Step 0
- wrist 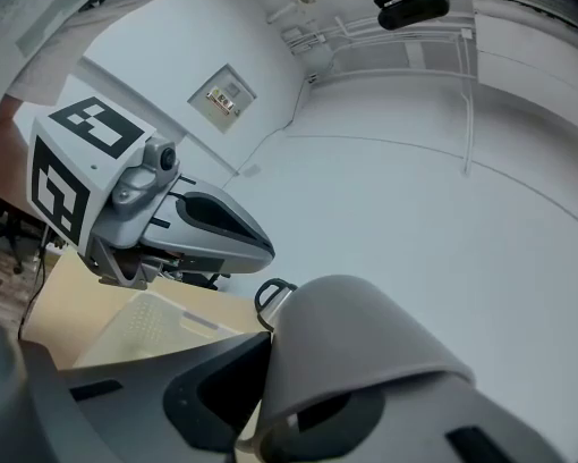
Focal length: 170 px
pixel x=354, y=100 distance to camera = 1.40 metres.
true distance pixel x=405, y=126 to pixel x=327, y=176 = 0.67 metres.
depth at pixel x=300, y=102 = 1.81 metres.
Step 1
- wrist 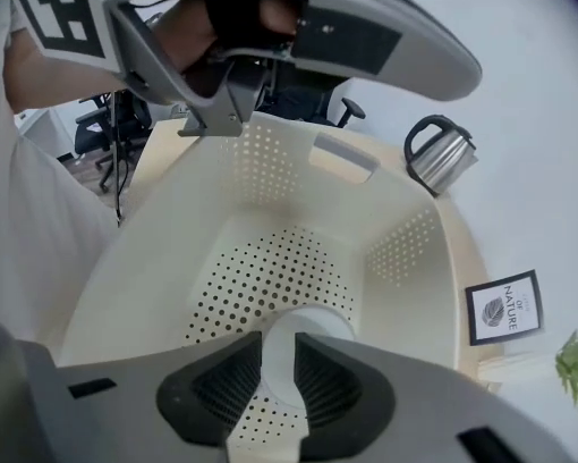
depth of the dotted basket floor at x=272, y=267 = 0.24 metres.
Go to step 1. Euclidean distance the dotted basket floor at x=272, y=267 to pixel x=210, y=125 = 0.18 metres.
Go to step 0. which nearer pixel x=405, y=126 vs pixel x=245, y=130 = Pixel x=405, y=126.
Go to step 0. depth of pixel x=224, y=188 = 1.74 metres.
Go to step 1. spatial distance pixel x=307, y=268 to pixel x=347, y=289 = 0.07 metres.
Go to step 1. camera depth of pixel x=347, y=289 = 0.25 metres.
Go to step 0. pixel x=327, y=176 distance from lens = 1.19 metres.
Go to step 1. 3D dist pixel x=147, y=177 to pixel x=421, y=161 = 0.71 metres.
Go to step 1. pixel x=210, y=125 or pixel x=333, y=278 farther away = Pixel x=333, y=278.
